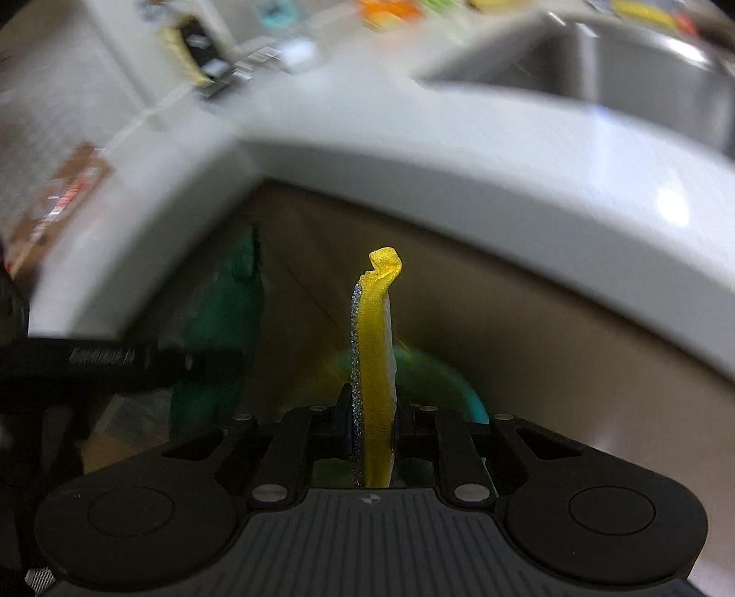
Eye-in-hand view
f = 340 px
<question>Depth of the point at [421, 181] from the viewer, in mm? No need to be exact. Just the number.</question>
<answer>188</answer>
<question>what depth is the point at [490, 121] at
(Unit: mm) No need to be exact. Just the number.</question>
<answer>168</answer>
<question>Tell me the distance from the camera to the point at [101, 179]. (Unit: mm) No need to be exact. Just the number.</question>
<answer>581</answer>
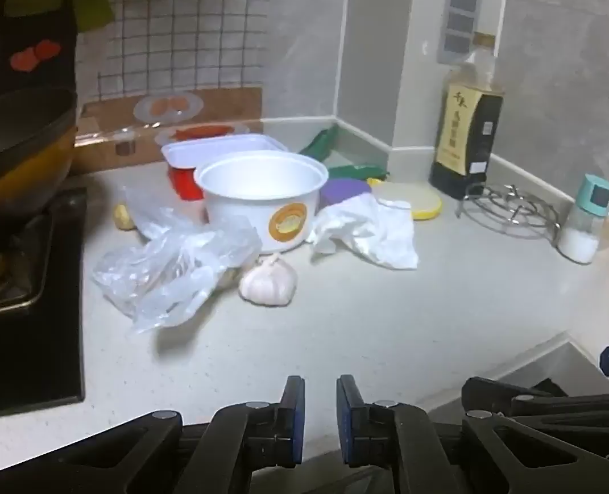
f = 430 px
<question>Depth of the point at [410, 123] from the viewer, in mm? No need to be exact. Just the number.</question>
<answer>655</answer>
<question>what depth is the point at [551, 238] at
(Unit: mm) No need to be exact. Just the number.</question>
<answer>562</answer>
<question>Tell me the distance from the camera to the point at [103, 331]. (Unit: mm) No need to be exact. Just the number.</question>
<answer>344</answer>
